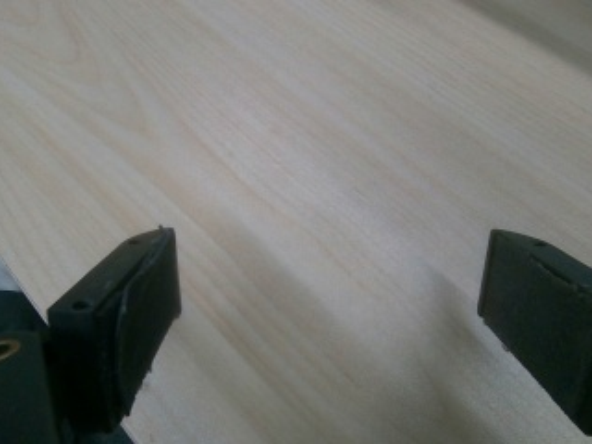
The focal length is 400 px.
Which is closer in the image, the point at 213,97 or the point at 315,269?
the point at 315,269

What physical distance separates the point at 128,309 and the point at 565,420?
91 millimetres

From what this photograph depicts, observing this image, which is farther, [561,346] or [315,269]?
[315,269]

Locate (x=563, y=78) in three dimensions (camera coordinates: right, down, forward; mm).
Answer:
(92, -49, 138)

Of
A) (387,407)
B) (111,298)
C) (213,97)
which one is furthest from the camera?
(213,97)

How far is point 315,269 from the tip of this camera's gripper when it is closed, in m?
0.008

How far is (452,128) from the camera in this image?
133 millimetres

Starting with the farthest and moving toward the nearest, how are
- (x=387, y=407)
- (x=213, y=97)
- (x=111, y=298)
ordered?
(x=213, y=97) > (x=387, y=407) > (x=111, y=298)

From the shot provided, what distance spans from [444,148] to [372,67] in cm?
4.0

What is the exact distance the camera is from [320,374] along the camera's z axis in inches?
4.23

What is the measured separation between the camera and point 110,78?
5.86 inches

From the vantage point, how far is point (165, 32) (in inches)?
6.12

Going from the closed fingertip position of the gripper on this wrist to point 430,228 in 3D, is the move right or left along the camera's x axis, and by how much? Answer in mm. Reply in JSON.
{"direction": "right", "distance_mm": 33}

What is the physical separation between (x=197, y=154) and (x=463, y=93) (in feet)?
0.305

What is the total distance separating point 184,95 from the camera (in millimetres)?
144

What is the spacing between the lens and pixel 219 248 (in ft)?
0.399

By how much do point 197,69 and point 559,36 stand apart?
132 mm

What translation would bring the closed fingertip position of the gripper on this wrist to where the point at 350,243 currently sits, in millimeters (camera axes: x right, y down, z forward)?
(9, -2, 8)

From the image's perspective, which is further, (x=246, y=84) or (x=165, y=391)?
(x=246, y=84)

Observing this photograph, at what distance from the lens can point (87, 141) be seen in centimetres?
13.9

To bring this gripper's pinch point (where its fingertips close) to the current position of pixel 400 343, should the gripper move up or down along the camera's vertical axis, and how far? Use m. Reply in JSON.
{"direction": "down", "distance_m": 0.024}

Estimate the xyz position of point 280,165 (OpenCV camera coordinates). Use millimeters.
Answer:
(-5, -18, 131)

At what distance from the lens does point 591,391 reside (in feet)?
0.220

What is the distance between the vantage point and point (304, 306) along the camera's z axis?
11.4 cm

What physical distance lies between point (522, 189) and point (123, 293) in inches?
4.57

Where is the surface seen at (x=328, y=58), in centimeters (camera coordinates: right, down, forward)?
(1.2, -6.0, 14.6)

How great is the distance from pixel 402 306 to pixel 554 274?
0.045 m
